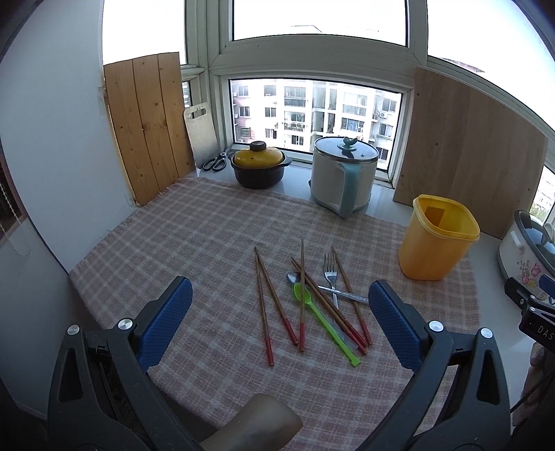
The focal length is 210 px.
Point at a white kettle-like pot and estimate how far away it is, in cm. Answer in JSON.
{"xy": [342, 177], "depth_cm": 45.7}
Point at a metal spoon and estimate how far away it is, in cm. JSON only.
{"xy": [343, 295], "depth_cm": 34.5}
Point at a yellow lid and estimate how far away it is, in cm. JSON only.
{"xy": [258, 165], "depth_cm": 57.1}
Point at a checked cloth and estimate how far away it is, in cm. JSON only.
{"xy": [194, 236], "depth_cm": 46.8}
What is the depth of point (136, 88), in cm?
41.0
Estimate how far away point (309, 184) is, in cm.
59.1
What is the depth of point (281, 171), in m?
0.622
